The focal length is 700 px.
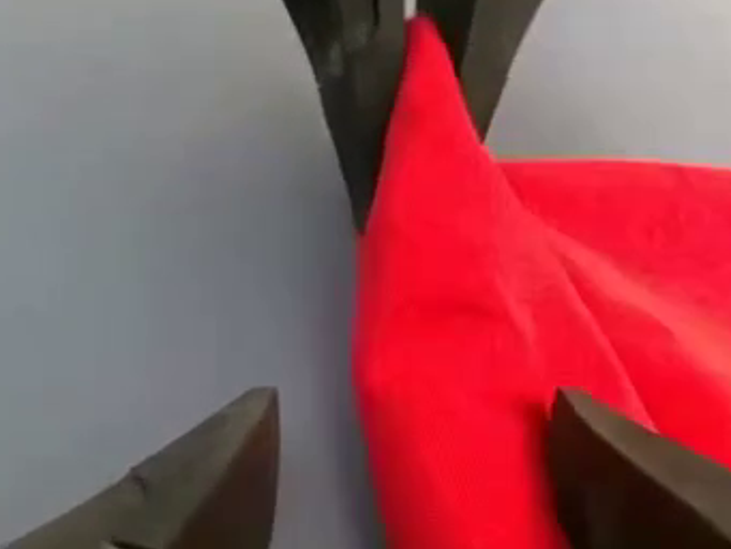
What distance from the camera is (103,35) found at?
17.5cm

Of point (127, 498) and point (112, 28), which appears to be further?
point (112, 28)

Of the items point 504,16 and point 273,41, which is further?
point 273,41

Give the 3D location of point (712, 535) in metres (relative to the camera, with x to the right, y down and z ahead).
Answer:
(0.033, 0.025, 0.065)

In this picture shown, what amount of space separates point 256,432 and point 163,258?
5.8 centimetres

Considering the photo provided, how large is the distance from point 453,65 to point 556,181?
0.052 m

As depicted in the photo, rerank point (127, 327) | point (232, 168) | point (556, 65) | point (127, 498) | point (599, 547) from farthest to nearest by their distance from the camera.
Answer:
point (556, 65) → point (232, 168) → point (127, 327) → point (599, 547) → point (127, 498)

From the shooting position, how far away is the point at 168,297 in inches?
5.01

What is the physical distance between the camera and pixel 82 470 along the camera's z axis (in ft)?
0.333

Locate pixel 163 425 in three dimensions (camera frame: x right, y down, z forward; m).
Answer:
(-0.033, 0.024, 0.110)

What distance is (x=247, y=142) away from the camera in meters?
0.164

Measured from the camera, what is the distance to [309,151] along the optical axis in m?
0.169

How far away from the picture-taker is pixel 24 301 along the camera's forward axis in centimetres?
11.8

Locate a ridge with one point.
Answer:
(414, 228)

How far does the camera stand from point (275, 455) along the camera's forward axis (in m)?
0.098

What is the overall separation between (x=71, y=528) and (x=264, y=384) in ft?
0.200

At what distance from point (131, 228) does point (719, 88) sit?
216 millimetres

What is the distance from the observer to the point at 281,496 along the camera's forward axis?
0.109 metres
